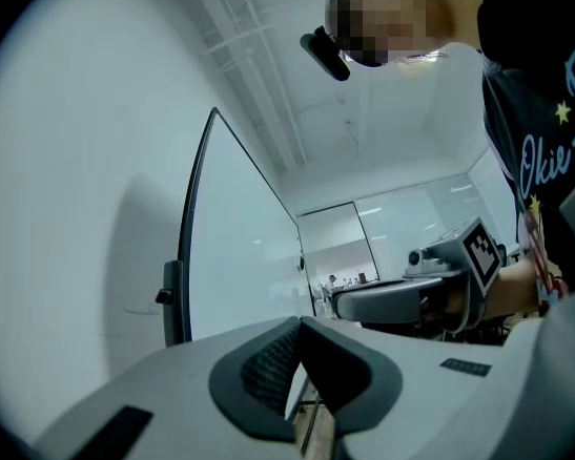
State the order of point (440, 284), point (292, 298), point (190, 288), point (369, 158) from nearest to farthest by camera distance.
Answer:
point (440, 284) < point (190, 288) < point (292, 298) < point (369, 158)

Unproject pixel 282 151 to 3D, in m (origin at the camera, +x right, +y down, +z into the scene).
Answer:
(-0.101, -1.337, 2.569)

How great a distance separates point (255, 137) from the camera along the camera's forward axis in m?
2.242

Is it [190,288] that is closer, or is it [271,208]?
[190,288]

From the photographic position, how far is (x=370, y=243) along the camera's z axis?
216.1cm

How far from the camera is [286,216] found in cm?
116.3

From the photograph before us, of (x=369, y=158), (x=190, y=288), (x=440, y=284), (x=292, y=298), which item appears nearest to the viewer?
(x=440, y=284)

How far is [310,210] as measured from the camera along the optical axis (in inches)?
104.95

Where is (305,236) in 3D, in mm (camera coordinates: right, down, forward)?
(294, 112, 2601)

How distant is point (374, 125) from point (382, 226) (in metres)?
1.971

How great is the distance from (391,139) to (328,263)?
291.3 cm

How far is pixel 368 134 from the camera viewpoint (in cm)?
264.8

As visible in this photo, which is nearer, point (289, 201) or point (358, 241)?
point (358, 241)

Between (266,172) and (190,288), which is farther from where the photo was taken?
(266,172)

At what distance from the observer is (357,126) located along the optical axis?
2.524m

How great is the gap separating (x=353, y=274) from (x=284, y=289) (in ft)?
5.972

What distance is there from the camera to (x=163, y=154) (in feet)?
1.811

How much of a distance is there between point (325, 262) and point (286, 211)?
1.457 metres

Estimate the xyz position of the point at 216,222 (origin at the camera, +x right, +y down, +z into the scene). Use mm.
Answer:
(-172, -20, 367)

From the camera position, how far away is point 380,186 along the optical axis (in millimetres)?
2441

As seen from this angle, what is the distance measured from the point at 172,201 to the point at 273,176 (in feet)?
7.611

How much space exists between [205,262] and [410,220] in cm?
277.0

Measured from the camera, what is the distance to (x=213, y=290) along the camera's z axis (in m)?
0.296
